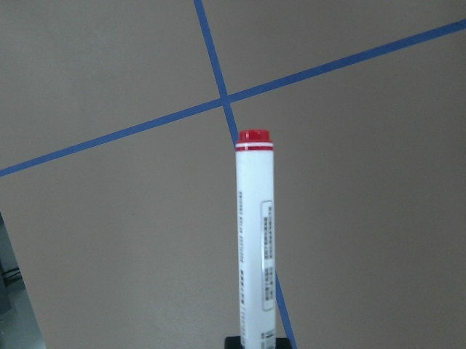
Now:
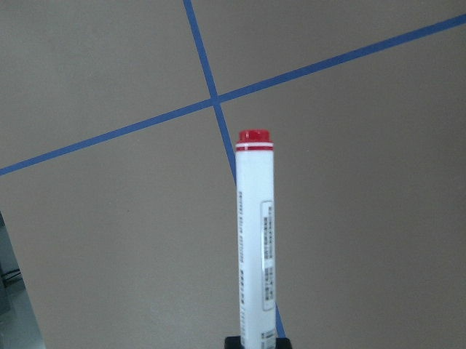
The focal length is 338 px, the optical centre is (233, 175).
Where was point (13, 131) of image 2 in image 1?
[13, 131]
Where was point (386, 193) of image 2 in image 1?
[404, 198]
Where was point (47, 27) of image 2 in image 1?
[49, 22]
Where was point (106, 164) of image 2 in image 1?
[110, 166]
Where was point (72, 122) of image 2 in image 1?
[75, 122]
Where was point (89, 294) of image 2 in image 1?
[92, 300]
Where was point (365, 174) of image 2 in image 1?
[382, 179]
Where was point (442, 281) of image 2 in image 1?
[461, 291]
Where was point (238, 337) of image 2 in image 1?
on the gripper
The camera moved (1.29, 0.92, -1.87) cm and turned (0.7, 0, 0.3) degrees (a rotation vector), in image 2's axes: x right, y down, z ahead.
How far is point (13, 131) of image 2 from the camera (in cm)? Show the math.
In image 1: (13, 131)
Lens distortion: small
Corrected for the turn = (13, 131) rotated by (-0.7, 0, -0.3) degrees = (13, 136)
Shift in y = 136 - 131 = 5 px, too small to triangulate
Depth by eye ≈ 51.7 cm
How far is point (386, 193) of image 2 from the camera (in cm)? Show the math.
In image 1: (404, 198)
Lens distortion: small
Corrected for the turn = (404, 198) rotated by (-0.7, 0, -0.3) degrees = (404, 201)
Shift in x = 404 - 386 = 18 px
Pixels from centre = 404 - 233 = 171 px
Depth = (focal length × move right - pixels from centre × move ahead) / shift = (338 × 1.29 - 171 × (-1.87)) / 18 = (436.02 - (-319.77)) / 18 = 755.79 / 18 = 42.0 cm
